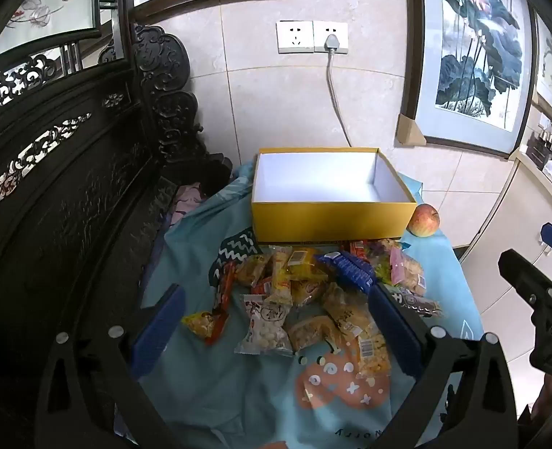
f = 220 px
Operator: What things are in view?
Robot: open box, wrapped snacks, fruit, cloth, framed picture, wall sockets
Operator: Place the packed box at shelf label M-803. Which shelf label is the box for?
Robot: M-803
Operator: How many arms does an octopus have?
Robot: An octopus has eight arms.
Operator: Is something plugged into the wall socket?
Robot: Yes, a plug with a grey cord is in the wall socket.
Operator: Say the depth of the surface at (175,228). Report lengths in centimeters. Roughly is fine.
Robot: 47
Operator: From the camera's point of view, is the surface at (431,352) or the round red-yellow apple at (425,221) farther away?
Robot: round red-yellow apple at (425,221)
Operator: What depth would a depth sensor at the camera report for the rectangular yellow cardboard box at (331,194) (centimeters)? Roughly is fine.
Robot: 57
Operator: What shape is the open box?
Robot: rectangular
